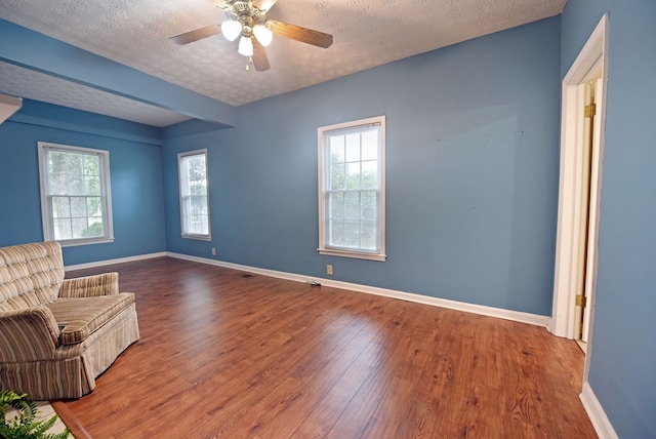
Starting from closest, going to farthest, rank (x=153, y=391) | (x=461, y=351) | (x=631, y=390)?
(x=631, y=390) → (x=153, y=391) → (x=461, y=351)

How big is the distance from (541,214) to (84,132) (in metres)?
7.00

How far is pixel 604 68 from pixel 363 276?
276 cm

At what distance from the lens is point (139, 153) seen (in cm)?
561

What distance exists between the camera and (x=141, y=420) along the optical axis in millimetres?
1468

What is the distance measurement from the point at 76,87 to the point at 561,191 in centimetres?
590

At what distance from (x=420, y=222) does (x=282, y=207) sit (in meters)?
2.11

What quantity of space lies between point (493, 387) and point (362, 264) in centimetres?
193

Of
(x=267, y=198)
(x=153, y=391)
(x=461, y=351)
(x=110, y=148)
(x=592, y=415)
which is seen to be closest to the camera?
(x=592, y=415)

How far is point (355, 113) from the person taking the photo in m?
3.37

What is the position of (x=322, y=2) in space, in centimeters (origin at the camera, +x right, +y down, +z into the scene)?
(-5, -175, 212)

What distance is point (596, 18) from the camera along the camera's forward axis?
1.57m

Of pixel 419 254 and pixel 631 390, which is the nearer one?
pixel 631 390

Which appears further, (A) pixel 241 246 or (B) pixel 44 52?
(A) pixel 241 246

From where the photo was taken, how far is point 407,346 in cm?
218

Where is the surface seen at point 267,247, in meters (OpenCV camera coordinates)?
(-1.01, 0.47, 4.34)

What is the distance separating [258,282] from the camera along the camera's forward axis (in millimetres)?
3959

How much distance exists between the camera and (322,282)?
3.77 metres

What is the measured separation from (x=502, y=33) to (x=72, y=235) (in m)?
7.04

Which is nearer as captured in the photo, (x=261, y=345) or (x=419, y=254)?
(x=261, y=345)

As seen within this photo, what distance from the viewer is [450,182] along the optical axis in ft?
9.27

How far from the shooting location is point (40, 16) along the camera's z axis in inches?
88.4

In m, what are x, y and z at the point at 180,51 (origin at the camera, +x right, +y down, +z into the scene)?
(-1.57, -1.79, 2.80)
